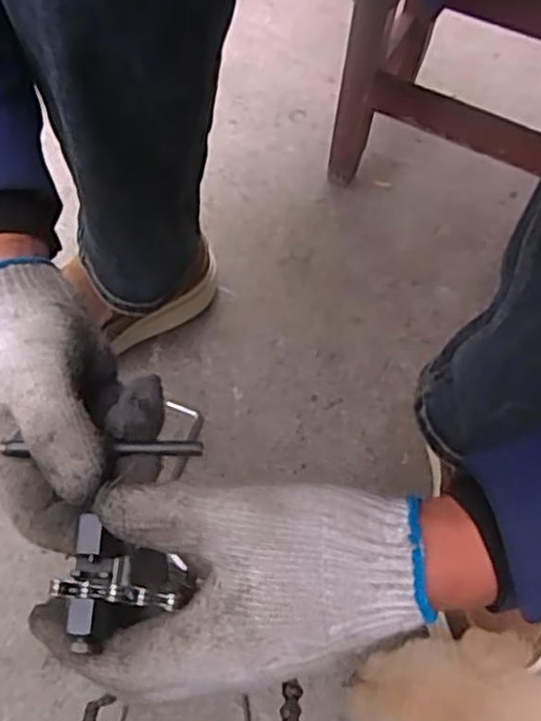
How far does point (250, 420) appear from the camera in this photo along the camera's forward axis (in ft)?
2.17

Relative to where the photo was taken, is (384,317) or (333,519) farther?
(384,317)

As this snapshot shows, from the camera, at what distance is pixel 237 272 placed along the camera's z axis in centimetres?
74.0

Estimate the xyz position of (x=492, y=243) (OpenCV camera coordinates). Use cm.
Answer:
(22.2, -11.6, 78.1)

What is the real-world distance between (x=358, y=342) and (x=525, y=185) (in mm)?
262

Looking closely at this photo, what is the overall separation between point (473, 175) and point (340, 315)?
0.23 meters

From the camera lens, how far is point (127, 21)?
34.5 cm

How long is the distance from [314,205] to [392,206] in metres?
0.08

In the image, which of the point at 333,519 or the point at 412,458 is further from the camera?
the point at 412,458

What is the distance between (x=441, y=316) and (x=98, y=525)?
20.25 inches

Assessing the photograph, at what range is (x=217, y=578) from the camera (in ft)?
0.94

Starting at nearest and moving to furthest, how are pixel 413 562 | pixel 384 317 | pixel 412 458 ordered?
pixel 413 562, pixel 412 458, pixel 384 317

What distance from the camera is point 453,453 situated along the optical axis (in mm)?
500

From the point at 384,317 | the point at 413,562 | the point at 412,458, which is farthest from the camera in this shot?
the point at 384,317

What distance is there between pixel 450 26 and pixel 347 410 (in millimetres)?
489

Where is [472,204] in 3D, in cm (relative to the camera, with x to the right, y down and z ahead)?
(20.7, -16.0, 80.4)

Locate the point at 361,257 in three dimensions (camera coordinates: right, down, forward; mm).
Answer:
(88, -102, 760)

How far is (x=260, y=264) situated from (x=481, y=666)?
1.428 ft

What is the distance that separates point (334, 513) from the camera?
0.29 metres

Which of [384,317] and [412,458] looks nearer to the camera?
[412,458]

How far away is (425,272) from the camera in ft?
2.48

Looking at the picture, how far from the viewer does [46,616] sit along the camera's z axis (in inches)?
11.53

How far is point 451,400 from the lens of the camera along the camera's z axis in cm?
48.6
